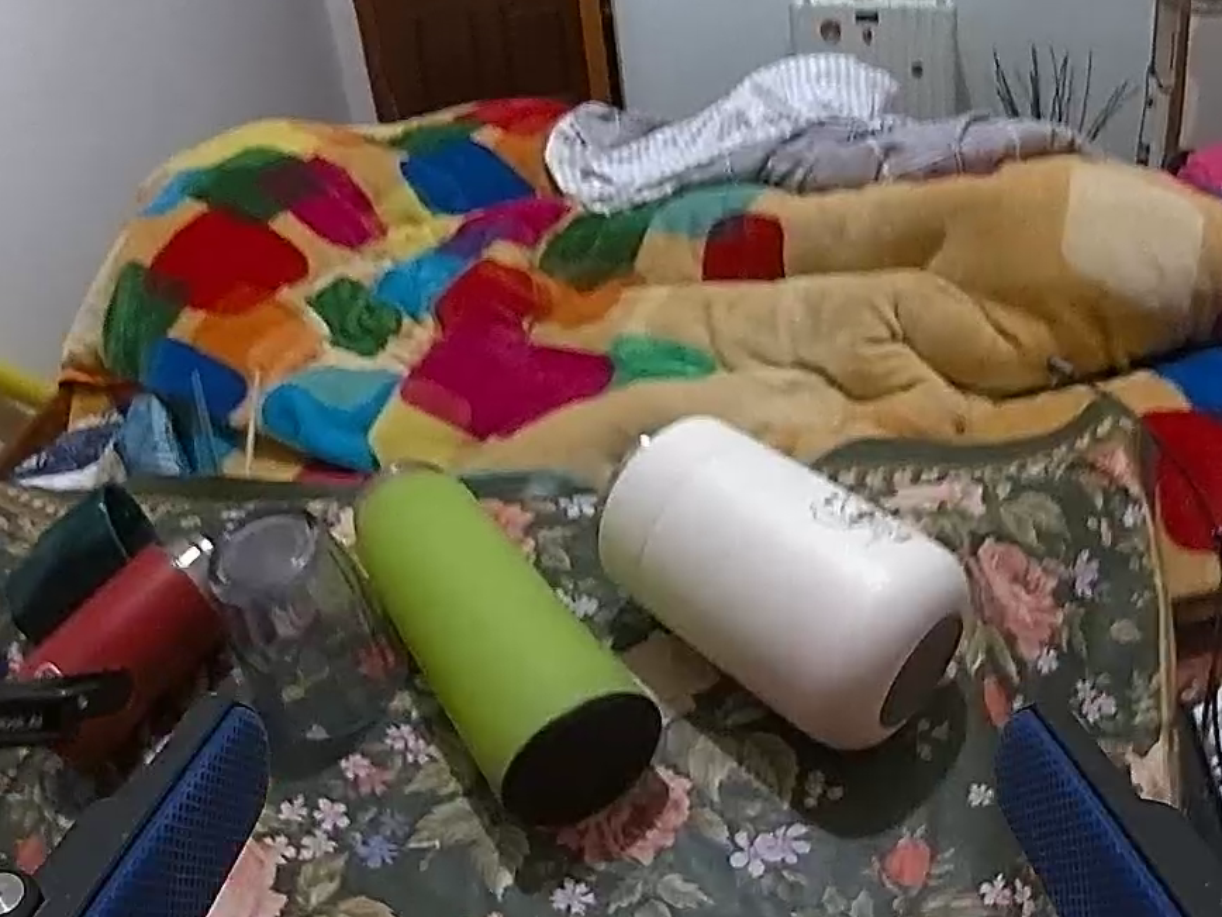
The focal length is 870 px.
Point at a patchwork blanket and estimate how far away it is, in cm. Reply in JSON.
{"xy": [652, 296], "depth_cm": 77.6}
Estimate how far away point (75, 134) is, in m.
1.518
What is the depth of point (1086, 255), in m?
0.595
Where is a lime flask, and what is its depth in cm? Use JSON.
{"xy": [511, 634], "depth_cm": 30.8}
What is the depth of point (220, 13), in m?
1.994
